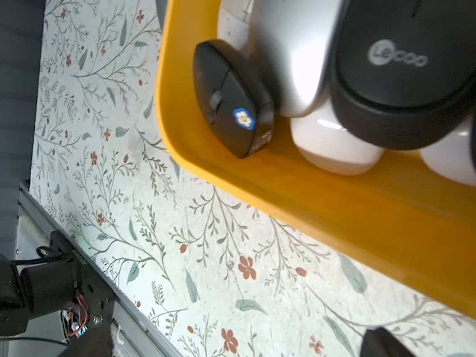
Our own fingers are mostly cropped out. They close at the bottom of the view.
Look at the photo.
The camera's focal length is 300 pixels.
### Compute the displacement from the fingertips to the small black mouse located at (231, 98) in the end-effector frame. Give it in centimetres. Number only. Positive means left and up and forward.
(0.6, 5.0, 8.9)

